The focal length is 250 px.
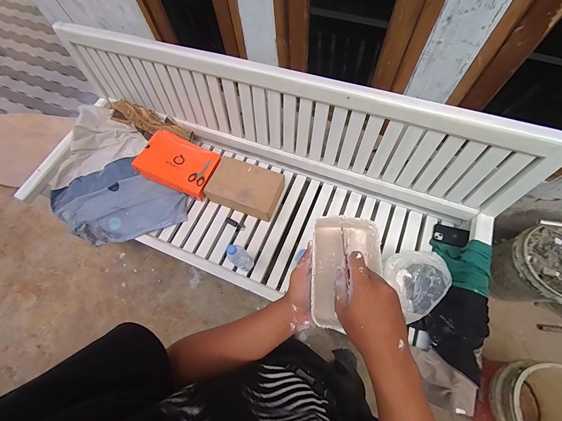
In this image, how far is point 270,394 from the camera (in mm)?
335

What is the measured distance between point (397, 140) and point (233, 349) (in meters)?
0.820

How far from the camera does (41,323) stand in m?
1.502

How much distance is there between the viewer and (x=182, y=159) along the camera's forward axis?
3.841ft

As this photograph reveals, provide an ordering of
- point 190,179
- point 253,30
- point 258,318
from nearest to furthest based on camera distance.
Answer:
point 258,318, point 253,30, point 190,179

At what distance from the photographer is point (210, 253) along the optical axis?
1118 mm

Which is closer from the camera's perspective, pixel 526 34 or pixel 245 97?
pixel 526 34

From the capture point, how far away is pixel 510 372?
2.884 feet

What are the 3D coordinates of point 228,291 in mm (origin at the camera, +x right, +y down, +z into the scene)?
(-305, 469, 1433)

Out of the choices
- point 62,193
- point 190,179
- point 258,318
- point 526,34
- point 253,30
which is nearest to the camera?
point 258,318

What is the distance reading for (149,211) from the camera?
1.170 metres

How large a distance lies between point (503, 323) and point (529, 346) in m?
0.142

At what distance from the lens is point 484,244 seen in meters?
0.897

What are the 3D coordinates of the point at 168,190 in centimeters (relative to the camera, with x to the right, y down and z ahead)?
(-53.8, -9.5, 118.8)

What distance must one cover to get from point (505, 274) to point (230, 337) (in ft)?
4.451

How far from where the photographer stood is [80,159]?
4.258ft

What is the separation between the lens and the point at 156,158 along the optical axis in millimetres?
1154

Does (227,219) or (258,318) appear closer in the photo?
(258,318)

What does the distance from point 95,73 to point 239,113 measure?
0.927m

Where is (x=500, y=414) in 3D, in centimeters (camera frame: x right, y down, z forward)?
(75.0, 70.0, 85.1)

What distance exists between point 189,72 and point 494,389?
1.657 m

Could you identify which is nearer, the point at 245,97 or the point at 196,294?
the point at 245,97

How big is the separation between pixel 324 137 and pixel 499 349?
1.376 meters
